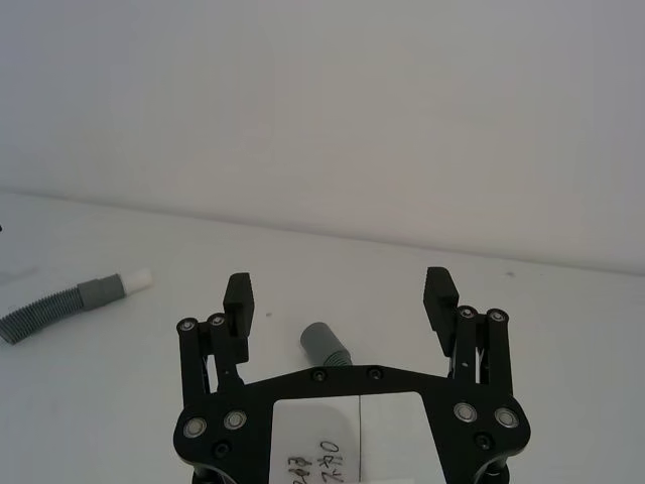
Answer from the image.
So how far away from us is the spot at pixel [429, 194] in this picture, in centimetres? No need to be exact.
50 centimetres
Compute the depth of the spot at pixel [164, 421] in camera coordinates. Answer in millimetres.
313 millimetres
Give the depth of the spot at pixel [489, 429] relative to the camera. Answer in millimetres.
106 millimetres
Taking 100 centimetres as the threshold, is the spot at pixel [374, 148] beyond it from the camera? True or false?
false
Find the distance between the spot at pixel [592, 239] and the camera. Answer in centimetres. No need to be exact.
50 centimetres
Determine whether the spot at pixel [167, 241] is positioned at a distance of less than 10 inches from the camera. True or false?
false
